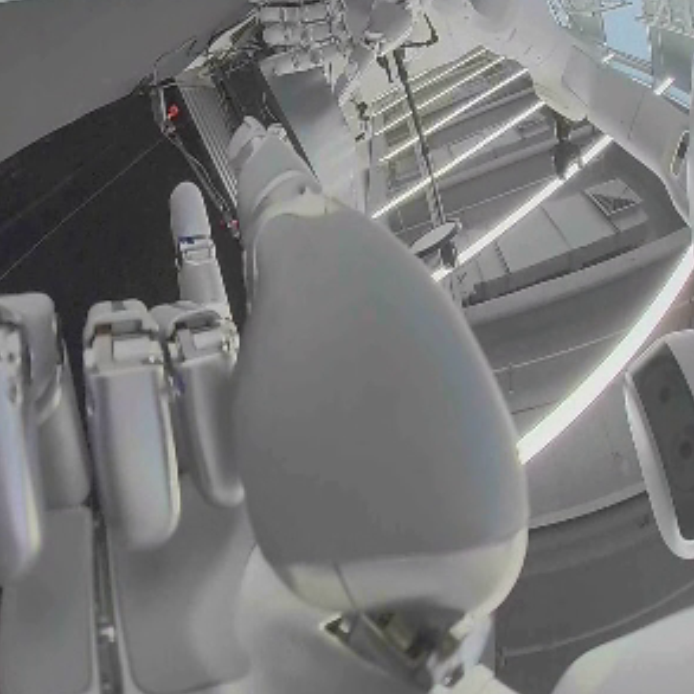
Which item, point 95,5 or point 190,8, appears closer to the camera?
point 95,5

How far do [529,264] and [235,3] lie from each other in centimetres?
373.8

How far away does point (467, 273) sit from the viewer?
3.743 meters

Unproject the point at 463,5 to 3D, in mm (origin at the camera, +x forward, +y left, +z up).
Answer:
(273, -156, 299)

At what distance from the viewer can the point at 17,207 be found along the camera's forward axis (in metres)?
0.444

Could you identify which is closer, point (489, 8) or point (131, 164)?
point (489, 8)

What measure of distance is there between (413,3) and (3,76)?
428 mm

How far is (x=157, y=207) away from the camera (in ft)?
2.764

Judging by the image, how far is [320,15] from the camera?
281 millimetres

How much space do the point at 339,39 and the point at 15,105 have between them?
1.262 ft

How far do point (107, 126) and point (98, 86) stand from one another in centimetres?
48.9

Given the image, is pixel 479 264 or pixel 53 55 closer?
pixel 53 55

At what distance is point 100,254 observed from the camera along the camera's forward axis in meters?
0.674

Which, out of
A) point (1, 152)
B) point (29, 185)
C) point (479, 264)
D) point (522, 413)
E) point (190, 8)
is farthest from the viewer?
point (479, 264)

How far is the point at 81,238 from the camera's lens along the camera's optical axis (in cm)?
61.7

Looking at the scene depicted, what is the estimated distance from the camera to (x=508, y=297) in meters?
3.199

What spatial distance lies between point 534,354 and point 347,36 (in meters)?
3.149

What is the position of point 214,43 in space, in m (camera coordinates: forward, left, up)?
(0.561, 0.295, 0.578)

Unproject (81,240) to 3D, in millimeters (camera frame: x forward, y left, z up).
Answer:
(618, 693, 201)

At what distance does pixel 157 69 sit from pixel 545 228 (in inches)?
159.97

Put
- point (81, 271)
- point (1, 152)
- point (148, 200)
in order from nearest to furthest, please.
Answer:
point (1, 152) < point (81, 271) < point (148, 200)

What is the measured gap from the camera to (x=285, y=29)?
0.931 ft

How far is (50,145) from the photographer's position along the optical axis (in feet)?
1.625
